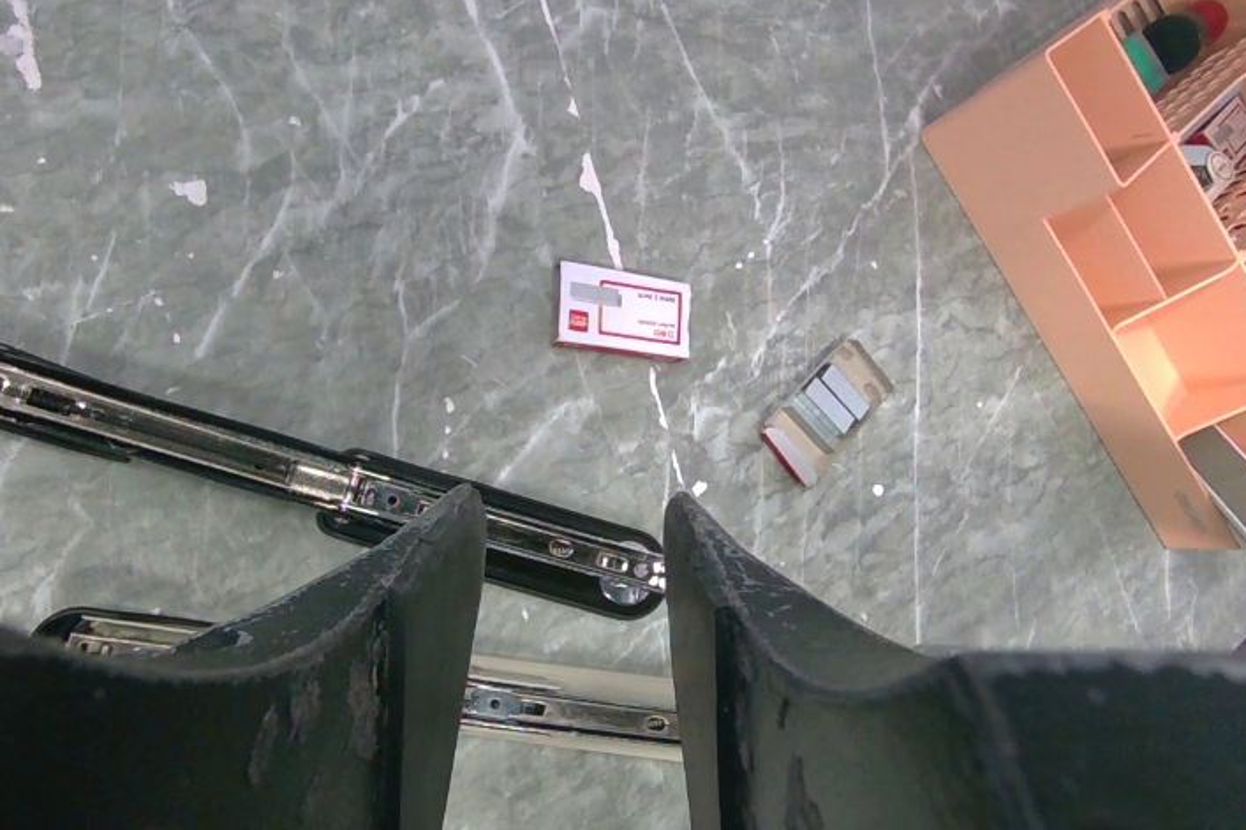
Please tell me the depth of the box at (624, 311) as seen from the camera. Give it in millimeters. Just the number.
364

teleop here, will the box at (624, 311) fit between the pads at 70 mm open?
Yes

